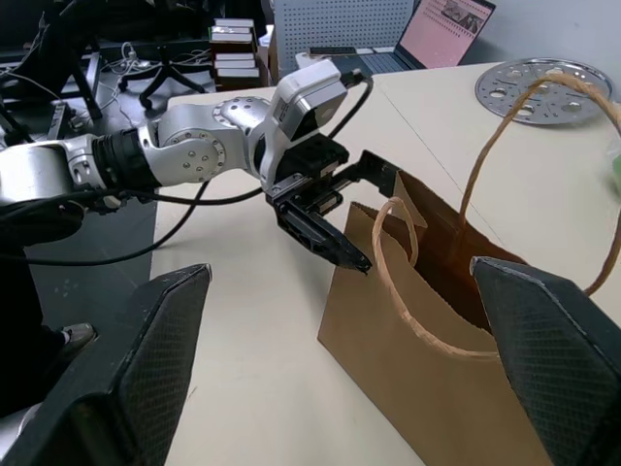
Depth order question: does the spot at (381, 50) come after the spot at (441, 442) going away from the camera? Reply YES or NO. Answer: YES
